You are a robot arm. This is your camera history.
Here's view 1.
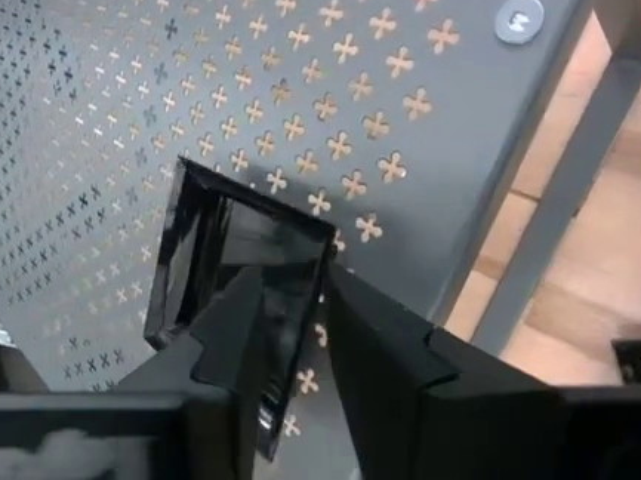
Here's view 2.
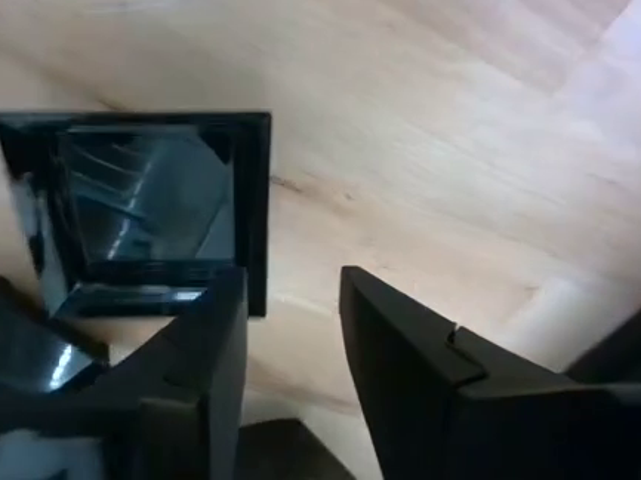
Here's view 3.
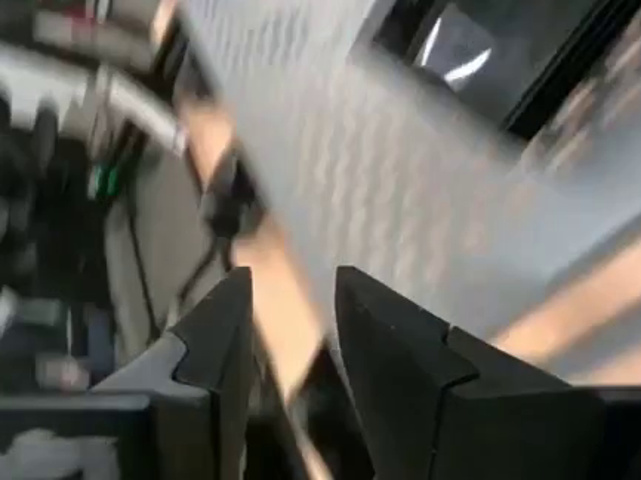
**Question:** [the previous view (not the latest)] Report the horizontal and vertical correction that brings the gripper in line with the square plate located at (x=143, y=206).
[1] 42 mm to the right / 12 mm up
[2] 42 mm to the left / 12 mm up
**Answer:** 2

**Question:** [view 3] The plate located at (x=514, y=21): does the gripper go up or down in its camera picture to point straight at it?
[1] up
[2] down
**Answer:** 1

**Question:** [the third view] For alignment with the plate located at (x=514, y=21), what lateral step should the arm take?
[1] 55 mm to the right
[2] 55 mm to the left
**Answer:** 1

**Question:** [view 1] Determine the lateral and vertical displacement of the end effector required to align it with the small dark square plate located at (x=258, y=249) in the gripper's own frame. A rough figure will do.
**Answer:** 11 mm to the left / 1 mm up

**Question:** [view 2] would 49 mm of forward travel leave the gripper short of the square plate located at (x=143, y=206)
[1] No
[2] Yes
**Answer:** 1

